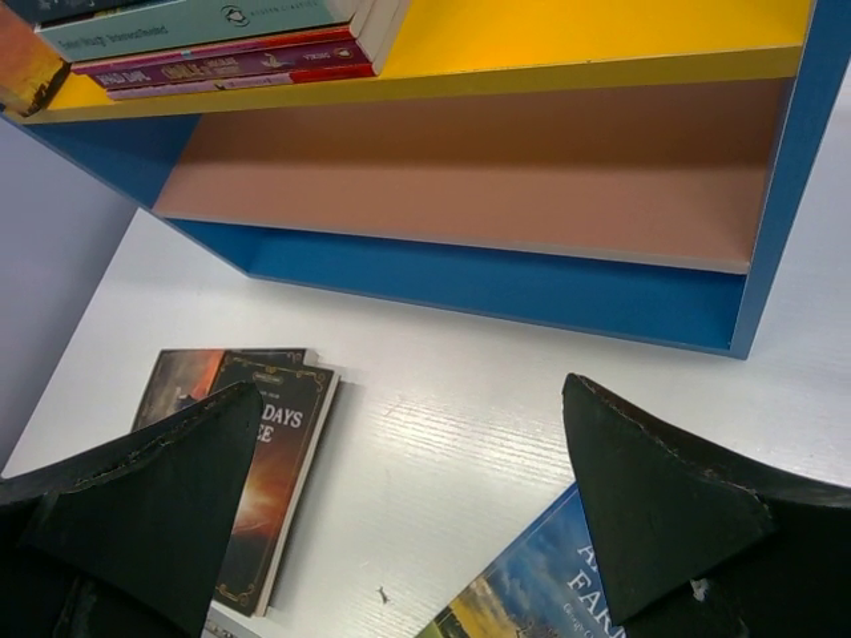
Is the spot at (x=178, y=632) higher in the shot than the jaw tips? No.
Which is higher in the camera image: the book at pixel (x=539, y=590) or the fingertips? The fingertips.
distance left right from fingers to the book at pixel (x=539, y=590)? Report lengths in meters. Right: 0.080m.
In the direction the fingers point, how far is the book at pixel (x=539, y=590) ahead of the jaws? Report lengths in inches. 0.2in.
